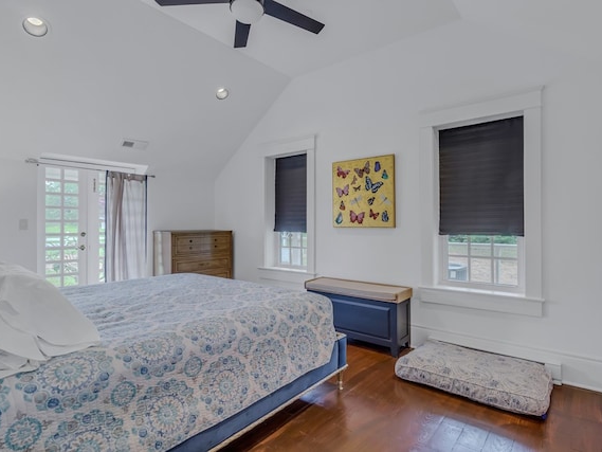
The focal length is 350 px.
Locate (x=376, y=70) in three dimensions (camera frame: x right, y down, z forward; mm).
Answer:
(759, -1565, 3460)

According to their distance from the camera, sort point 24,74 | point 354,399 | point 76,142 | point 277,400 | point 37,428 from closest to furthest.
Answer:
point 37,428 < point 277,400 < point 354,399 < point 24,74 < point 76,142

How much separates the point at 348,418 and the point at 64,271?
3.65 metres

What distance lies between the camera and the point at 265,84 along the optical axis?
406 centimetres

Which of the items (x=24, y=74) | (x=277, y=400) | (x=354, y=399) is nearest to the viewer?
(x=277, y=400)

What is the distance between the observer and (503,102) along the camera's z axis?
2.70 m

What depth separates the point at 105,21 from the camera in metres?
2.70

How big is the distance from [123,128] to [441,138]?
327cm

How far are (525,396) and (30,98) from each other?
441 centimetres

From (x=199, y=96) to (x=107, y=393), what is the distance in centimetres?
326

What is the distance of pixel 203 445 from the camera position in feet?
5.17

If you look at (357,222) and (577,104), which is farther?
(357,222)

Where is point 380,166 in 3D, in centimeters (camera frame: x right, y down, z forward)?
(79, -59, 340)

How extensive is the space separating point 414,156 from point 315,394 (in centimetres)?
221

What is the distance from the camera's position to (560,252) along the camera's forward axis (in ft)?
8.31

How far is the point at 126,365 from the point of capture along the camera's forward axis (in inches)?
53.5

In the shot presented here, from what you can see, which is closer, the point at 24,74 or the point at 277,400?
the point at 277,400

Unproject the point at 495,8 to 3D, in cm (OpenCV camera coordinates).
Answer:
(135, -150, 236)

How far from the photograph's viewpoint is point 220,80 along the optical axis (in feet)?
12.2

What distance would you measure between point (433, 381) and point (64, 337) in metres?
2.26

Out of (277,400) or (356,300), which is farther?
(356,300)

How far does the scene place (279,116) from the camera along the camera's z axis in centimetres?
436

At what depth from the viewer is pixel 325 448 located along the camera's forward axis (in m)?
1.83
